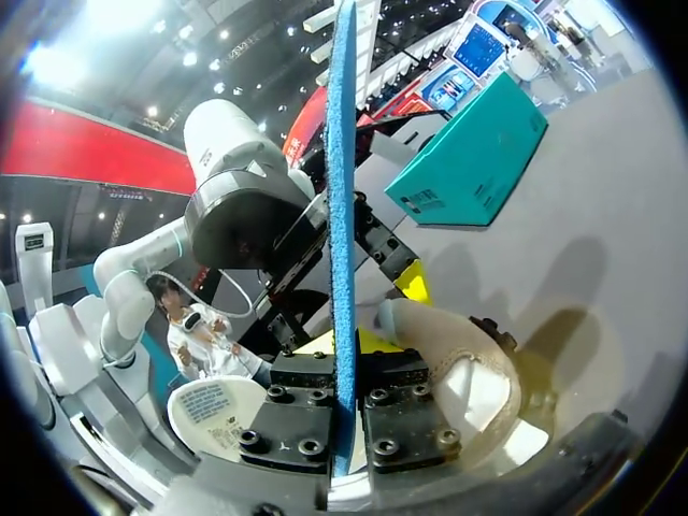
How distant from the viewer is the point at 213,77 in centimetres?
347.4

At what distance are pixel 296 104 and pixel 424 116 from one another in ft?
16.099

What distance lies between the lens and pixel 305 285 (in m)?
2.617

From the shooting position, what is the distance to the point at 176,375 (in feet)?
4.711

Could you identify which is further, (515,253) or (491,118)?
(491,118)

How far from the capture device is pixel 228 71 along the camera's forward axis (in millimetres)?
3594

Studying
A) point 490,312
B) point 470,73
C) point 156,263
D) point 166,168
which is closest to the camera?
point 490,312

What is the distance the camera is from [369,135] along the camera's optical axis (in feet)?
8.169

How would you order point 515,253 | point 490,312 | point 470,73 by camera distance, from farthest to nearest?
point 470,73 > point 515,253 > point 490,312

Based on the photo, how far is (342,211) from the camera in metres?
0.065

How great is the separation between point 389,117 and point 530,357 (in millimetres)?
2922

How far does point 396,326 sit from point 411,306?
0.012 metres

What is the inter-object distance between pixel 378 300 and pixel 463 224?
0.756 ft

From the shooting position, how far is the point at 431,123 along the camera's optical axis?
2471 mm

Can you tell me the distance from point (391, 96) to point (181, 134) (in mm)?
6283

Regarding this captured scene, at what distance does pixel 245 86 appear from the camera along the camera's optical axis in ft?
14.035

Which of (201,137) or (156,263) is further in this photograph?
(156,263)

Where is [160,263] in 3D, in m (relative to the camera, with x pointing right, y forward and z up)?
(-0.489, 0.443, -0.041)

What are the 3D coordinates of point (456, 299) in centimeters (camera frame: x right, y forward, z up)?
(12.9, 24.8, -6.2)

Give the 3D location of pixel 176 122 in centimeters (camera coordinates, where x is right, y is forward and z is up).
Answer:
(-414.5, 367.8, 303.5)

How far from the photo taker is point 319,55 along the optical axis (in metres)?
4.792

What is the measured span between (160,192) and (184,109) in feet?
7.766

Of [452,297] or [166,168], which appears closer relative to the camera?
[452,297]
